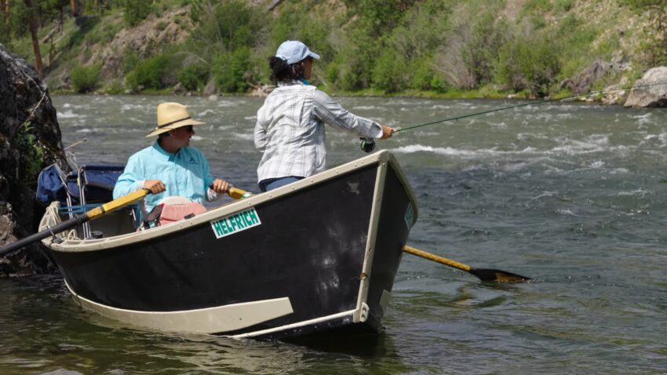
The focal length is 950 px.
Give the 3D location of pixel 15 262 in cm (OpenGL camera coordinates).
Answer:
(-311, -73, -930)

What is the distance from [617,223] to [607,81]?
1152 inches

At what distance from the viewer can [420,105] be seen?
39719mm

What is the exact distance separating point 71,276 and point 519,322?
3661 millimetres

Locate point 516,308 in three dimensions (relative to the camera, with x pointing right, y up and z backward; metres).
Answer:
(1.58, -1.04, -8.20)

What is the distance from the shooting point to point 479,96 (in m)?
46.1

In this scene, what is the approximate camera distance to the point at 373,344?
685cm

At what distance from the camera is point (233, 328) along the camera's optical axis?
6.62 meters

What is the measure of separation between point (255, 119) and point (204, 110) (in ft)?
30.4

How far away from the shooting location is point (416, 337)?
7141 millimetres

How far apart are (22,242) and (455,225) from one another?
6.55 metres

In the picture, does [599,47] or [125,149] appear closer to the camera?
[125,149]

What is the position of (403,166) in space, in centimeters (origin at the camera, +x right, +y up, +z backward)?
(140, 41, -1897)

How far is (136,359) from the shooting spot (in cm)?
646

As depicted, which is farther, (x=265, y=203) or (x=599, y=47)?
(x=599, y=47)

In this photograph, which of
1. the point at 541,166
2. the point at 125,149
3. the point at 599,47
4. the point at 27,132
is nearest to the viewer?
the point at 27,132

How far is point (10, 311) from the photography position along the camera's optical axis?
796 centimetres

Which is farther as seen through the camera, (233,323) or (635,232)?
(635,232)

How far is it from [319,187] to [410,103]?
3621 cm

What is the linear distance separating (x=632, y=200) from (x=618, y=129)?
11.7 metres

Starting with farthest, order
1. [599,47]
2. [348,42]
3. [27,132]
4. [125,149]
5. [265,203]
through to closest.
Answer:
[348,42] → [599,47] → [125,149] → [27,132] → [265,203]

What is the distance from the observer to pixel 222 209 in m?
6.14

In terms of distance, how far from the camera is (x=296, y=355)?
6.43 m
